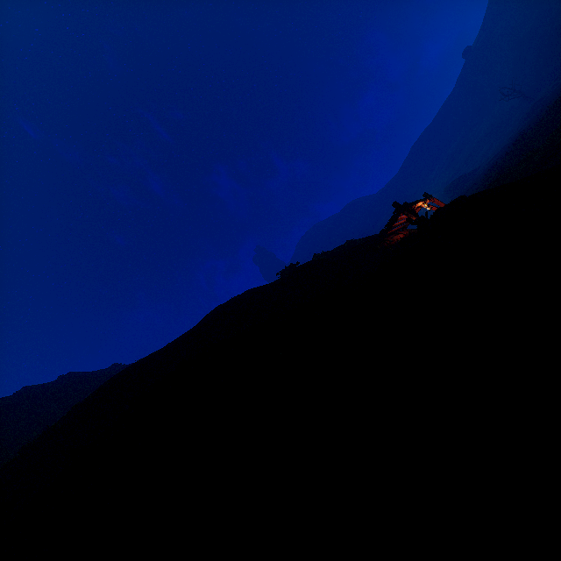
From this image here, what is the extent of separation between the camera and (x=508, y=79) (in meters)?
60.7

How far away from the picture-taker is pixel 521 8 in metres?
58.5

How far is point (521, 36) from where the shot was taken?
56156 millimetres

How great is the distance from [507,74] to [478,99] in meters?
17.2

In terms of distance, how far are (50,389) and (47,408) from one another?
3402mm

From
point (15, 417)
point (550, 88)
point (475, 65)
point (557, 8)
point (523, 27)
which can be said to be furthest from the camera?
point (475, 65)

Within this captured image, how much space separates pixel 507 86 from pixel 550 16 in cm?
1307

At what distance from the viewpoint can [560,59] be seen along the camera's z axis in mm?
44844

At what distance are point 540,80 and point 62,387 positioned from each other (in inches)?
3346

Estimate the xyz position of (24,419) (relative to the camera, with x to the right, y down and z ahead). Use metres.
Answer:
(-21.07, 11.45, 23.12)

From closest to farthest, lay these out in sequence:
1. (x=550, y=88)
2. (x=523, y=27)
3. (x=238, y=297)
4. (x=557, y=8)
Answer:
1. (x=238, y=297)
2. (x=550, y=88)
3. (x=557, y=8)
4. (x=523, y=27)

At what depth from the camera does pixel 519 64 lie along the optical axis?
56281mm

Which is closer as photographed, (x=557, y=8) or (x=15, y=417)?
(x=15, y=417)

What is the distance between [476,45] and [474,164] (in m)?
40.6

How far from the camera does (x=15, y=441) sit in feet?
68.7

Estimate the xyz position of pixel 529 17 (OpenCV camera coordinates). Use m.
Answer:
(48.76, -51.33, 54.84)

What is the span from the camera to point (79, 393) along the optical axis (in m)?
26.9

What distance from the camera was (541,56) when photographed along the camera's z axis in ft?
161

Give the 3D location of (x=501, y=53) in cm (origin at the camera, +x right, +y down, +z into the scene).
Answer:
(4966, -5084, 6294)

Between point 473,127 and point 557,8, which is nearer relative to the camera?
point 557,8

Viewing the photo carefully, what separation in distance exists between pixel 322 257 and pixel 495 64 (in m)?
81.8

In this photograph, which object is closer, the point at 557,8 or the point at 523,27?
the point at 557,8

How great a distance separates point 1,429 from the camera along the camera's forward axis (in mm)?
22141
